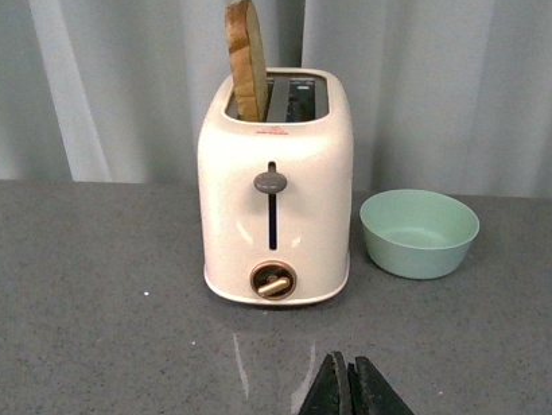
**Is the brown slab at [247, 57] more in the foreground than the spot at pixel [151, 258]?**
yes

